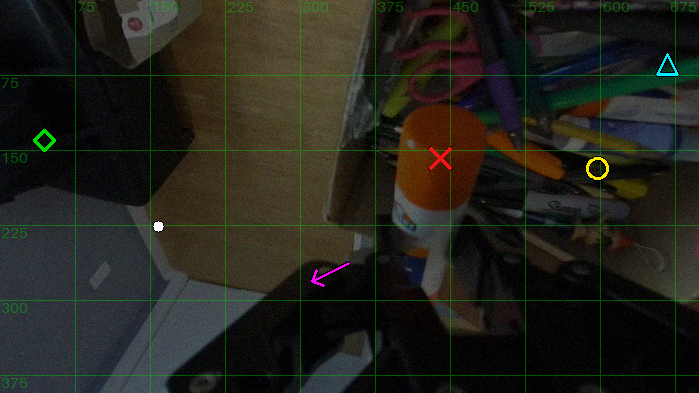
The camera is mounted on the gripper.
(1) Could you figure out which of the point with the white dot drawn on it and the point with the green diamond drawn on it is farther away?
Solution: point with the white dot drawn on it
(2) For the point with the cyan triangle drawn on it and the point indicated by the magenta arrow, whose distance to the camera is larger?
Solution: point with the cyan triangle drawn on it
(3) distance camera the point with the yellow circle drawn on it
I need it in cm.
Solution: 27.0
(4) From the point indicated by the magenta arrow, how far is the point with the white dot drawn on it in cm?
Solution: 251.4
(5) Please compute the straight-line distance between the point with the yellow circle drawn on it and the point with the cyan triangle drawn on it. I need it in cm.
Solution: 8.9
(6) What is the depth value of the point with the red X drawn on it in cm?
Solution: 12.0
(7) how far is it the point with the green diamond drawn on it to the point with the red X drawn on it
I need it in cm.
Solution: 142.3
